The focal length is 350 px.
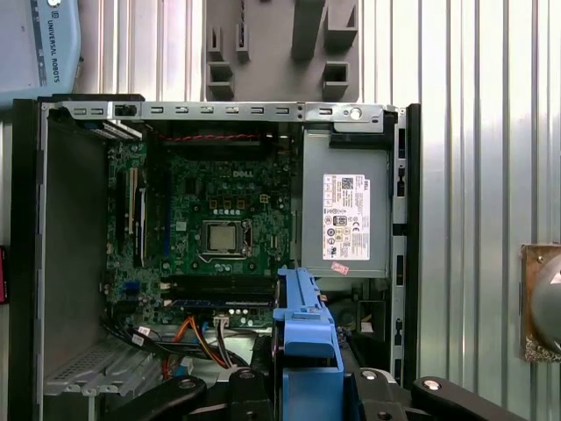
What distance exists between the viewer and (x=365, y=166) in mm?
316

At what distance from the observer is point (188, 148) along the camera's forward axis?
13.28 inches

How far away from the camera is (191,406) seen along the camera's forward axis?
101 millimetres

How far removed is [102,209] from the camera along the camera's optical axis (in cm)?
45.1

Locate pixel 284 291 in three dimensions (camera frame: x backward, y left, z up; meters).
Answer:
(-0.201, -0.003, -0.044)

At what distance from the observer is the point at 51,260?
32.6 centimetres

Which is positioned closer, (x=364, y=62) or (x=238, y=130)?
(x=238, y=130)

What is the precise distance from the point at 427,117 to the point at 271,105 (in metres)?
0.272

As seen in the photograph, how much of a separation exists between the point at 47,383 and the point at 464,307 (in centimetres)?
49.7

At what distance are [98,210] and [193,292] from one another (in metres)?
0.160

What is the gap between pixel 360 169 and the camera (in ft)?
1.038

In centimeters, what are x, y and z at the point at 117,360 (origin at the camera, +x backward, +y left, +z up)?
(-38.7, 18.2, -16.3)

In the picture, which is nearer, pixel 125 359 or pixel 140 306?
pixel 125 359

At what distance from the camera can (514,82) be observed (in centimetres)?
47.1

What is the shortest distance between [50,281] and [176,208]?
173mm

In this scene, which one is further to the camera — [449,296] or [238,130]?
[449,296]

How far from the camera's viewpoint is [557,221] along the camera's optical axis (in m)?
0.471

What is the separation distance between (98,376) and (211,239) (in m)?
0.194

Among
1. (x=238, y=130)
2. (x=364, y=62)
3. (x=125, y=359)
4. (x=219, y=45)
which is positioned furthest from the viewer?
(x=364, y=62)

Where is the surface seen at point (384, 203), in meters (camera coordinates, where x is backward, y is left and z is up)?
(-0.315, -0.095, 0.011)

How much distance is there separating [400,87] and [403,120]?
0.649ft

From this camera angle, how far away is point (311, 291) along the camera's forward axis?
190mm

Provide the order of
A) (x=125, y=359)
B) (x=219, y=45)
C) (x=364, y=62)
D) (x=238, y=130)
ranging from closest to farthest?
(x=238, y=130), (x=125, y=359), (x=219, y=45), (x=364, y=62)
